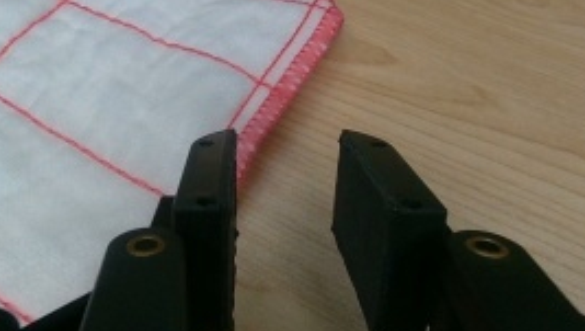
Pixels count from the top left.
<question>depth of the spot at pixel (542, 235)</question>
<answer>About 14.7 centimeters</answer>
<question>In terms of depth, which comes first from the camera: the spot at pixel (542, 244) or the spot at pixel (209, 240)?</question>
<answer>The spot at pixel (209, 240)</answer>
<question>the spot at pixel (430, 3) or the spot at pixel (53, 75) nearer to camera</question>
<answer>The spot at pixel (53, 75)</answer>
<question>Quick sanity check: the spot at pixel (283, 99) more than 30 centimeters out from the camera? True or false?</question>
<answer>False</answer>
